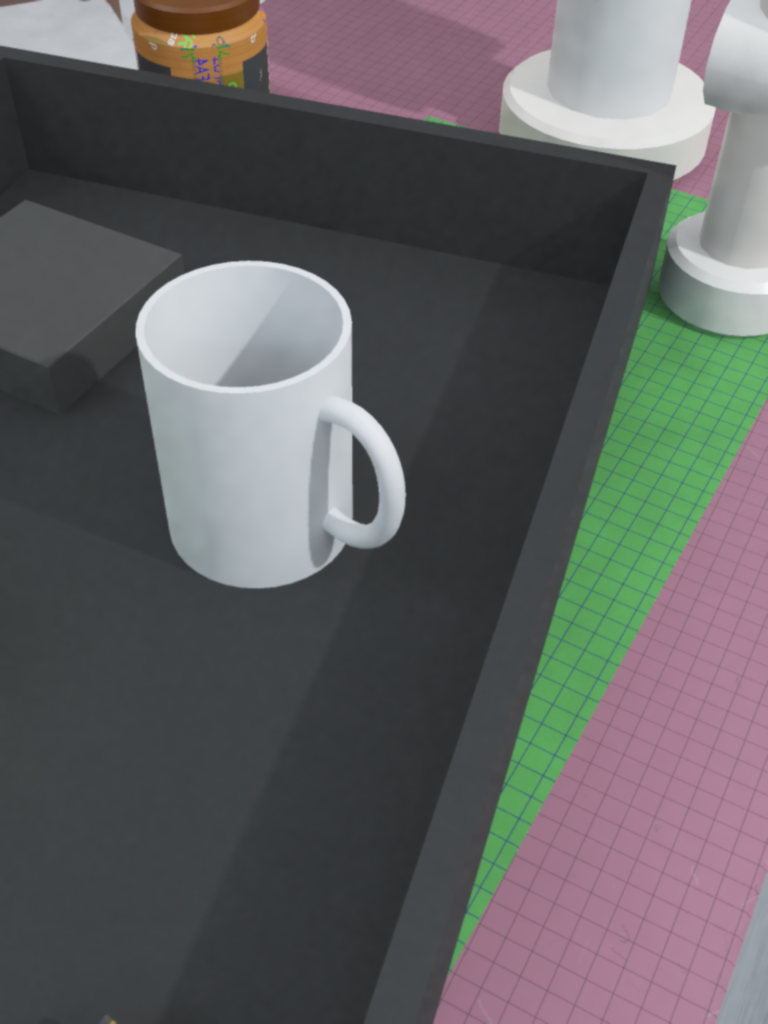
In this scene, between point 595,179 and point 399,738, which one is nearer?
point 399,738

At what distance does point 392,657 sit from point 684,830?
130 mm

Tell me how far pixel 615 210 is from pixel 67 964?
1.475 ft

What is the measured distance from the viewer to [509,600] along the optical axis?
0.40 m

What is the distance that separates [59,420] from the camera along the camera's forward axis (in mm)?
569

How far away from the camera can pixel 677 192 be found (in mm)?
728

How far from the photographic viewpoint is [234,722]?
452mm

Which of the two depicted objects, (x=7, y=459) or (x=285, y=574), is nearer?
(x=285, y=574)

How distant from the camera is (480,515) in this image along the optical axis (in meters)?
0.53

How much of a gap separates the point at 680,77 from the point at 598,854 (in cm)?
54.0

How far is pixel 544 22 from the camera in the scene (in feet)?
2.94

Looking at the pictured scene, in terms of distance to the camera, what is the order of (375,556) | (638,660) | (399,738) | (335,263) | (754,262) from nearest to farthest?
(399,738)
(638,660)
(375,556)
(754,262)
(335,263)

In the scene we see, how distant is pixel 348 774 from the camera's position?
1.434ft

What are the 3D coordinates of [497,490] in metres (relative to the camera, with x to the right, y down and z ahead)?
(0.053, -0.010, 0.541)

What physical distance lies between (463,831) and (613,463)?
10.26 inches

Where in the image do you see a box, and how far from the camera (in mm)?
(70, 301), 584 mm

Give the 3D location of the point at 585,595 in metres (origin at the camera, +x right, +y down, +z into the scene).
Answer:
(0.087, 0.036, 0.503)

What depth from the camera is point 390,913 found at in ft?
1.31
